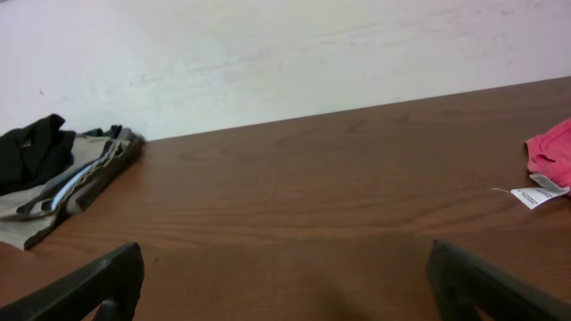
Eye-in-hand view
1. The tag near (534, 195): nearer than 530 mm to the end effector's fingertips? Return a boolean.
true
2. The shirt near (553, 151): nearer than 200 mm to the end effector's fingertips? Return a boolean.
false
